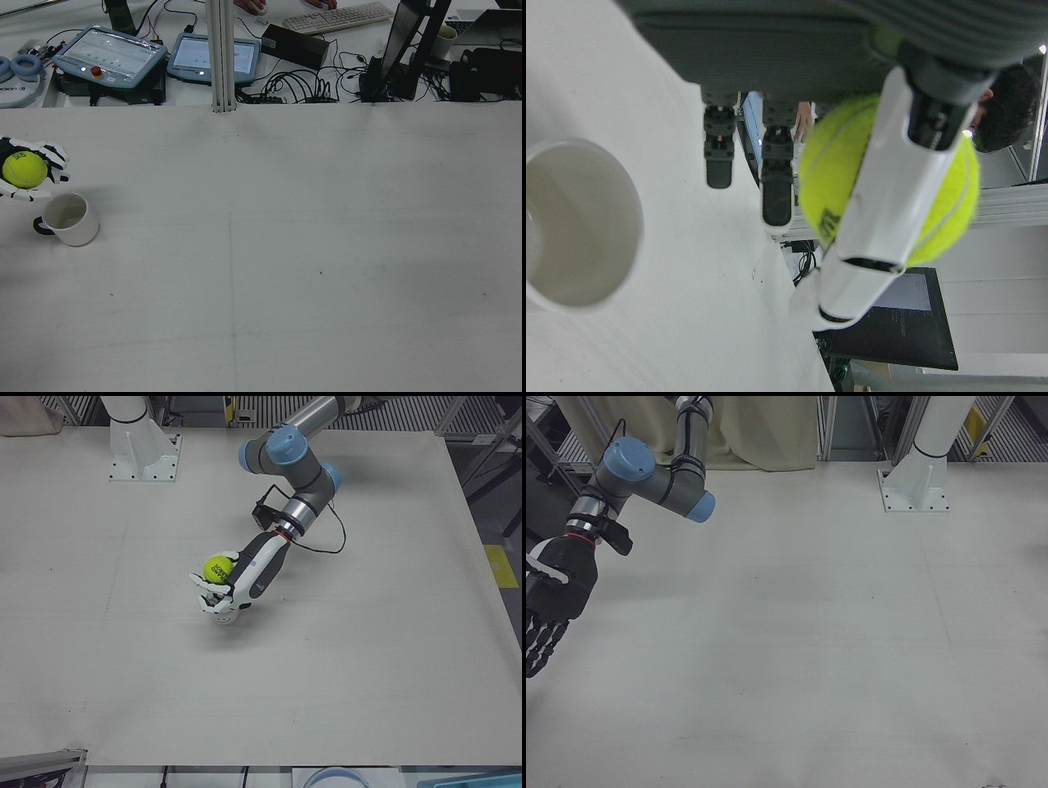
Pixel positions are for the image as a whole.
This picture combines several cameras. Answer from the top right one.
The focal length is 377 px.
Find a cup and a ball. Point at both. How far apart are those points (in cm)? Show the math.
Cup: pixel (575, 225), depth ≈ 25.9 cm
Ball: pixel (949, 194), depth ≈ 10.5 cm
Difference across the image ≈ 19.3 cm
Depth difference = 25.9 - 10.5 = 15.4 cm
Straight-line distance = √(difference across the image² + depth difference²) = √(19.3² + 15.4²) = 24.7 cm
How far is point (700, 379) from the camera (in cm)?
45.4
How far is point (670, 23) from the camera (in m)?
0.078
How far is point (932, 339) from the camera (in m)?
0.974
